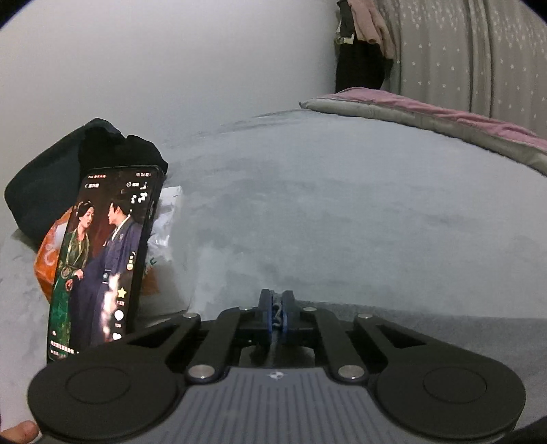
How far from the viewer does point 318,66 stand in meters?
1.829

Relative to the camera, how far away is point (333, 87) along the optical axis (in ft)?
6.793

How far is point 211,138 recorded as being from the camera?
0.610m

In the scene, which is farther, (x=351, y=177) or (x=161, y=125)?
(x=161, y=125)

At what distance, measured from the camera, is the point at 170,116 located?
1198 mm

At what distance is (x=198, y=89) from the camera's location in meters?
1.245

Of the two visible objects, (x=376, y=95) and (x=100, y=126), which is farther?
(x=376, y=95)

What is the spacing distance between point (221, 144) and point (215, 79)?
106.6cm

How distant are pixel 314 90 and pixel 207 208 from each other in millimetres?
2067

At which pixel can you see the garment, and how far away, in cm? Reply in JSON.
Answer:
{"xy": [444, 331], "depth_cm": 12.9}

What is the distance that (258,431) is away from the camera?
0.135ft

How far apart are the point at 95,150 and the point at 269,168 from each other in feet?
0.903

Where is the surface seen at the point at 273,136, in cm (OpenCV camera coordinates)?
(-0.5, -24.2, 58.7)

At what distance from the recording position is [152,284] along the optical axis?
0.140m

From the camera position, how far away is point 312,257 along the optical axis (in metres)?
0.201

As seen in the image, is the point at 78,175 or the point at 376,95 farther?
the point at 376,95

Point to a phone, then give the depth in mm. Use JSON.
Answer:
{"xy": [103, 260], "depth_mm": 125}

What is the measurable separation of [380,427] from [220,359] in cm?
4.7

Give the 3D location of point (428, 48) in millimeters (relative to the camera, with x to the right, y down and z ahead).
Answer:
(1313, -1607, 1429)
